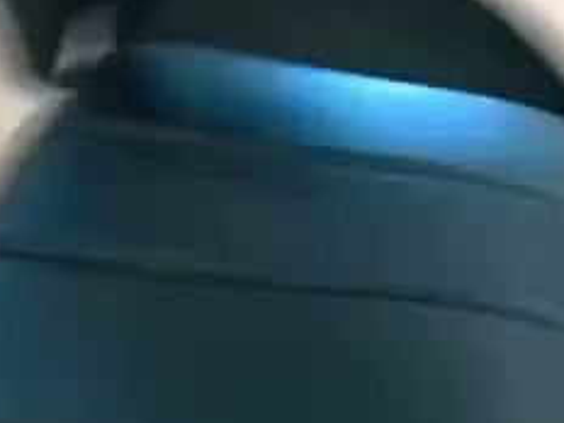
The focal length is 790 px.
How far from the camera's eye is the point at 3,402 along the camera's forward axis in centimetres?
8.3

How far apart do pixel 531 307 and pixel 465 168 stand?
0.079ft

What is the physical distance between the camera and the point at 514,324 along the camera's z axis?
0.095 m

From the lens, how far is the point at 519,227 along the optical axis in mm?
108

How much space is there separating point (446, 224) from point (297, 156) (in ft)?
0.072

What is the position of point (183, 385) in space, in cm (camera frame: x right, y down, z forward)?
(-1.1, 1.9, 8.4)

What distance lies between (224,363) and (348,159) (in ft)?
0.122

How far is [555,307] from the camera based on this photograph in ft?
0.327

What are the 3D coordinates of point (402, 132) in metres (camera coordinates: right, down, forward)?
(0.017, -0.011, 0.115)

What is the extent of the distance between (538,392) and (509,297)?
13 millimetres

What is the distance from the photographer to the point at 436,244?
10.1cm

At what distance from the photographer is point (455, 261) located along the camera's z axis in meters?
0.100

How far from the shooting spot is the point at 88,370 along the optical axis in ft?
0.281

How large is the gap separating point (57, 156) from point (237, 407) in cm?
4.6

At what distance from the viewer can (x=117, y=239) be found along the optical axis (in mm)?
98

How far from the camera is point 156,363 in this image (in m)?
0.086

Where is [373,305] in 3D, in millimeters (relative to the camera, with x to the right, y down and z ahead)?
(11, 11, 93)

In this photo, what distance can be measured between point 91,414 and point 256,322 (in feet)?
0.070
